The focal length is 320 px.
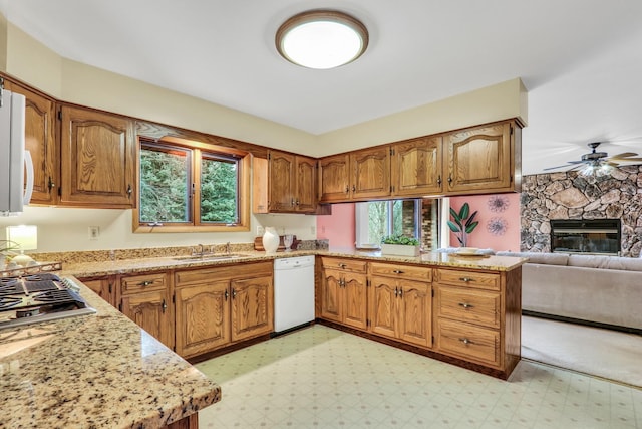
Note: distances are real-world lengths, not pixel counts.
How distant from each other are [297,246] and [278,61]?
228 centimetres

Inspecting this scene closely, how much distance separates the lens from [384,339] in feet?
10.1

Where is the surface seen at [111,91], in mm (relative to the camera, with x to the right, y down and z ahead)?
(-1674, -980, 2531)

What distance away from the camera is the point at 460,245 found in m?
8.02

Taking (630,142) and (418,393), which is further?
(630,142)

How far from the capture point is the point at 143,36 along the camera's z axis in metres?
2.05

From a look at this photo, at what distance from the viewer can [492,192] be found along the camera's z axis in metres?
2.78

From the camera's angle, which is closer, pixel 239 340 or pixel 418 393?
pixel 418 393

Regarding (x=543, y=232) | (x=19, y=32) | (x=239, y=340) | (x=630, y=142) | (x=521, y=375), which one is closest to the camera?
(x=19, y=32)

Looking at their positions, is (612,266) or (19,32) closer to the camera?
(19,32)

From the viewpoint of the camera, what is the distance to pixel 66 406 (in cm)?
57

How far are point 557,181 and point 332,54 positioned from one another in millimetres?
7520

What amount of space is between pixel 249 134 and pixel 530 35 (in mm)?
2617

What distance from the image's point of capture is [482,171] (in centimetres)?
280

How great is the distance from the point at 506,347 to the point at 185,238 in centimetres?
296

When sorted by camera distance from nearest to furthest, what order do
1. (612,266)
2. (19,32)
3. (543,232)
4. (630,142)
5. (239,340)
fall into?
(19,32) → (239,340) → (612,266) → (630,142) → (543,232)

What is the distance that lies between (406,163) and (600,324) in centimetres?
273

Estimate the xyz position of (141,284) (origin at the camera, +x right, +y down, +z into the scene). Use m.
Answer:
(-1.33, 0.52, 2.35)

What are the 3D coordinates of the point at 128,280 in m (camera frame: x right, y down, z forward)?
(-1.39, 0.48, 2.29)

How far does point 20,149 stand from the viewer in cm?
103

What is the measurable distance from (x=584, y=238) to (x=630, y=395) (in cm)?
626

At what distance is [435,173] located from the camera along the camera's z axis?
10.1 feet

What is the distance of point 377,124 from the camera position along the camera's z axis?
362 centimetres
